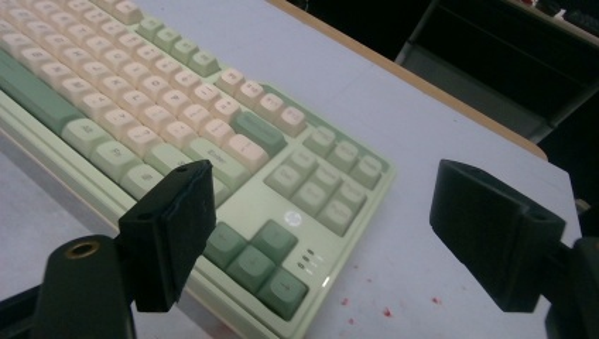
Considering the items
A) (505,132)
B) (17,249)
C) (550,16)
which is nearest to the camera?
(17,249)

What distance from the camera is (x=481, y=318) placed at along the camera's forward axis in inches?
7.94

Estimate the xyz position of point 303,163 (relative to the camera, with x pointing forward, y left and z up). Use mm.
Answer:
(196, -3, 4)

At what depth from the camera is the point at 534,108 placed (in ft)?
4.555

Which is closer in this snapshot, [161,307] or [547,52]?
[161,307]

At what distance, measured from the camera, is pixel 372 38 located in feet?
5.467

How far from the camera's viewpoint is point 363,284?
19.1cm

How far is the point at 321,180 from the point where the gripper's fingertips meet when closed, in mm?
79

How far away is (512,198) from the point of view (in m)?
0.071

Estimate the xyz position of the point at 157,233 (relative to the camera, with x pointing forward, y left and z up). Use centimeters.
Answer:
(6.5, 3.0, -1.4)

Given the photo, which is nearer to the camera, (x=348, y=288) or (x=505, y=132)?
(x=348, y=288)

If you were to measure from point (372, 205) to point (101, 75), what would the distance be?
0.197 m

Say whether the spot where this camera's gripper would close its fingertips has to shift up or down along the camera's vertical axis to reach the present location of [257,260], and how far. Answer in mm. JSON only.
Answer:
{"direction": "down", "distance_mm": 38}

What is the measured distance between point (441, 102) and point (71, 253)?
0.474 m

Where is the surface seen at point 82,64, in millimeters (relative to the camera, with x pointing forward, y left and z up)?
(203, 144, 70)

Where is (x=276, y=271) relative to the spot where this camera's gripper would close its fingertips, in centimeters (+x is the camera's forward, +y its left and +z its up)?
(3.7, 2.0, -4.3)

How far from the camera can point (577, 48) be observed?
3.909 feet

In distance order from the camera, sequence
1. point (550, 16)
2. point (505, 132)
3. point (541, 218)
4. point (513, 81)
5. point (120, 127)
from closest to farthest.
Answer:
point (541, 218) → point (120, 127) → point (505, 132) → point (550, 16) → point (513, 81)

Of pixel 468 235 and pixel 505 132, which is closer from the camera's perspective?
pixel 468 235

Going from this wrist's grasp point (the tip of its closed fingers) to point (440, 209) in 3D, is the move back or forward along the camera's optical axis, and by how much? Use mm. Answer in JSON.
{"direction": "back", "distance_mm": 18}

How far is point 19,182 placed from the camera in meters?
0.167

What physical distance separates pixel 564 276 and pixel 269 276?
0.376 feet

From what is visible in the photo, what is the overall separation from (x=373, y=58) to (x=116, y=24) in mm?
360

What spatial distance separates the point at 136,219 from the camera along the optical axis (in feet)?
0.209

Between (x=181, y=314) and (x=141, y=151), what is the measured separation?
90mm

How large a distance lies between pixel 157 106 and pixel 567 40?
1.540m

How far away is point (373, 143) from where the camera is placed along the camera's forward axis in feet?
0.979
